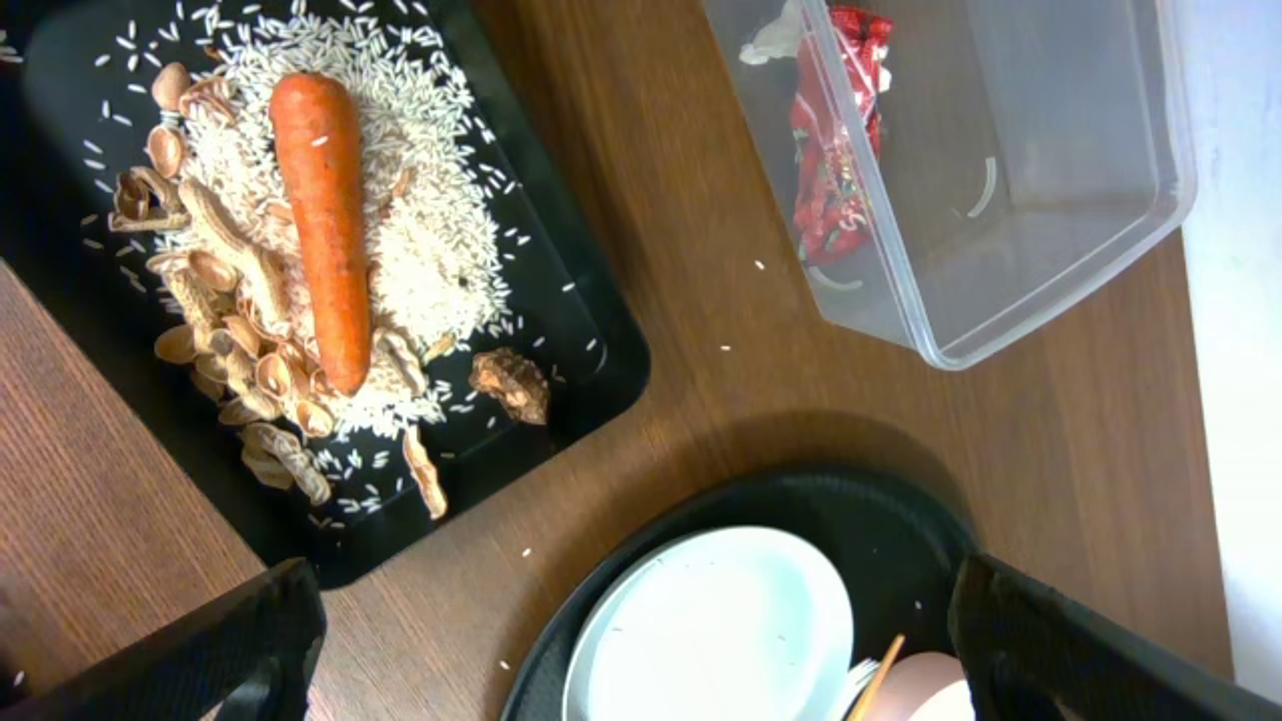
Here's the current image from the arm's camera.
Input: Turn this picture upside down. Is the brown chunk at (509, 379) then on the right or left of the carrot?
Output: left
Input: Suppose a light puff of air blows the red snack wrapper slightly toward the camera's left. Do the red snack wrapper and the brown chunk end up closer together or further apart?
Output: closer together
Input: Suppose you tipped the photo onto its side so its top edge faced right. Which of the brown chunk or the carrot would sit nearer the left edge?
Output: the brown chunk
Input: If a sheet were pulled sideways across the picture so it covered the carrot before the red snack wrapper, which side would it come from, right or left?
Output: left
